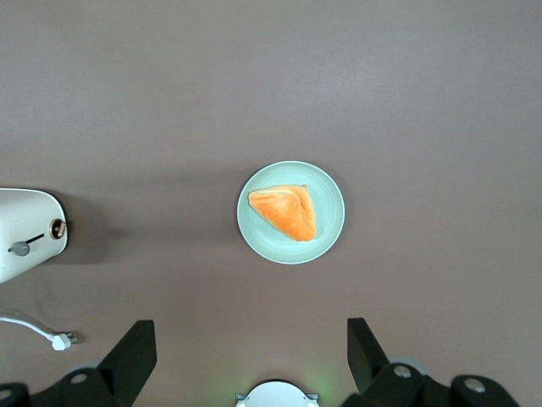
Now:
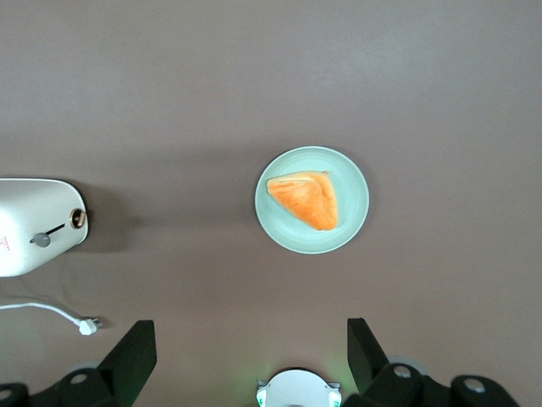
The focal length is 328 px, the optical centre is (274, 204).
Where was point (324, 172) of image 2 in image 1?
[303, 185]
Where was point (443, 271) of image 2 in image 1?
[414, 280]
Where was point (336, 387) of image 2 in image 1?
[314, 398]
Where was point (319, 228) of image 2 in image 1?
[298, 239]
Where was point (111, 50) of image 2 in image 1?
[99, 65]
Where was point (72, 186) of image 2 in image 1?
[53, 197]
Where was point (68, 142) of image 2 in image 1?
[51, 153]
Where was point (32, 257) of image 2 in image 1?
[9, 266]
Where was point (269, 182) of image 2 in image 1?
[251, 195]
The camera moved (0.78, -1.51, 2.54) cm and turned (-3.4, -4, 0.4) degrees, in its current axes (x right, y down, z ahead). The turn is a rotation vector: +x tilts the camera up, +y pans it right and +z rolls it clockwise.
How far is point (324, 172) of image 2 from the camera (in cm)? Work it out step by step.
In image 1: (303, 185)
Lens distortion: small
Corrected for the turn = (303, 185) rotated by (3.4, 4, -0.4) degrees = (326, 165)
Shift in y = 165 - 172 = -7 px, too small to triangulate
Depth ≈ 57.6 cm
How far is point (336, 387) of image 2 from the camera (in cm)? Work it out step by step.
In image 1: (314, 398)
Lens distortion: small
Corrected for the turn = (314, 398) rotated by (3.4, 4, -0.4) degrees = (337, 374)
Shift in y = 374 - 387 = -13 px
Pixels from centre = 374 - 204 = 170 px
Depth = (focal length · move down - pixels from centre · move ahead) / shift = (328 · (-1.51) - 170 · 2.54) / (-13) = (-495.28 - 431.8) / (-13) = -927.08 / (-13) = 71.3 cm
